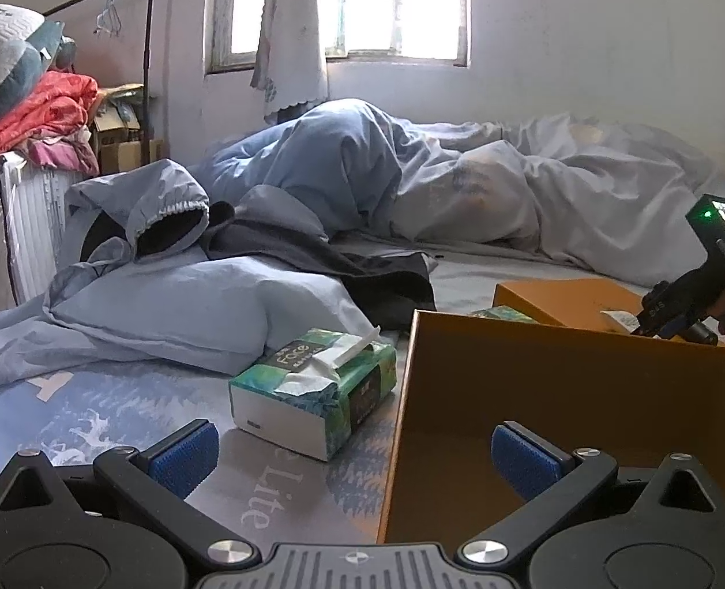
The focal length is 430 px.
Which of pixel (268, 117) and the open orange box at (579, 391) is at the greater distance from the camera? Pixel (268, 117)
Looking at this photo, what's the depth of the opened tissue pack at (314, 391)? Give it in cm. 28.7 centimetres
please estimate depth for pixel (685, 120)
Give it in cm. 100.2 centimetres
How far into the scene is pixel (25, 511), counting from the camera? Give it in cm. 5.5 centimetres
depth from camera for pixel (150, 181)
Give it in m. 0.493 metres
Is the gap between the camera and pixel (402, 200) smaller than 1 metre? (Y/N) Y
